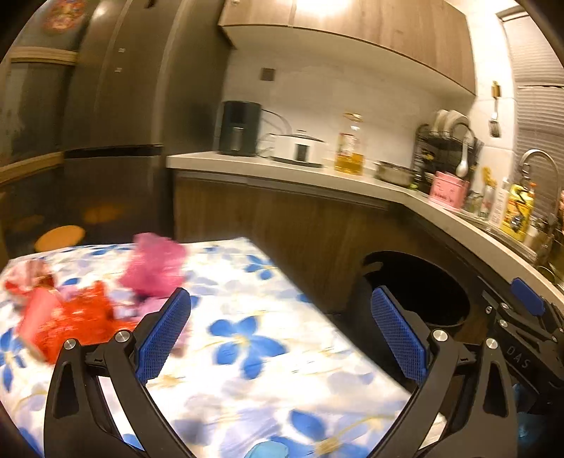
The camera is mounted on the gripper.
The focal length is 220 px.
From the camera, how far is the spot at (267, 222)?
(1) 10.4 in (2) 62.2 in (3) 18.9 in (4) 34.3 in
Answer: (4) 34.3 in
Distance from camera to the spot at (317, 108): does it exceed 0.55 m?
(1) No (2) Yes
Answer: (2) Yes
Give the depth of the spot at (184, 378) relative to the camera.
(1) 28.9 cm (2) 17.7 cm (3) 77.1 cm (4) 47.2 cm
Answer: (2) 17.7 cm
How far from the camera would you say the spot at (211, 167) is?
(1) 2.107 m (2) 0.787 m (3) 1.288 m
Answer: (2) 0.787 m
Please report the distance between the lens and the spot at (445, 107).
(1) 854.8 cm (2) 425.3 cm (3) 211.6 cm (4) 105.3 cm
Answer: (4) 105.3 cm
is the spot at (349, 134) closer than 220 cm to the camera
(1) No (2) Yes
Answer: (2) Yes
